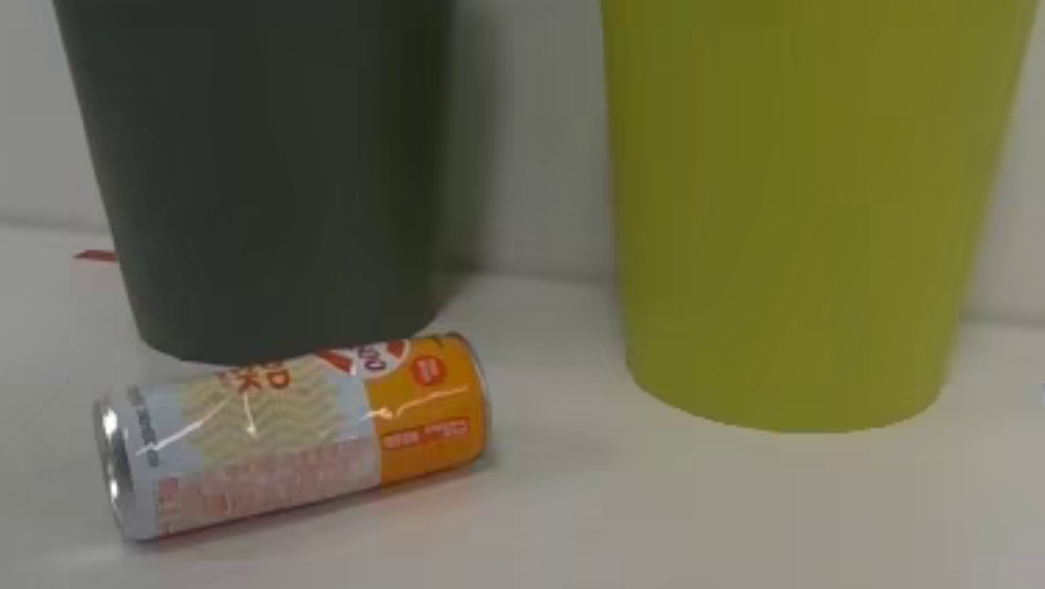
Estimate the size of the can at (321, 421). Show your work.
Real size: about 13.5 cm
Edge pixels: (103, 472), (485, 384)
Size in the image = sqrt((485 - 103)^2 + (472 - 384)^2) = 392 px
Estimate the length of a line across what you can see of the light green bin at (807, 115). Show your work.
Real size: about 16.5 cm
Edge pixels: (612, 143), (1001, 143)
Size in the image = 1001 - 612 = 389 px
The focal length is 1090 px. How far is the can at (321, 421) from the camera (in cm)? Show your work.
Distance = focal length * real size / size in the image = 1090 * 13.5 / 392 = 37.5 cm
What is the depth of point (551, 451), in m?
0.46
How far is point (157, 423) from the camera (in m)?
0.36
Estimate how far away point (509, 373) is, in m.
0.53
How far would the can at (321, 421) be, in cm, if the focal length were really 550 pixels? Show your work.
Distance = focal length * real size / size in the image = 550 * 13.5 / 392 = 18.9 cm
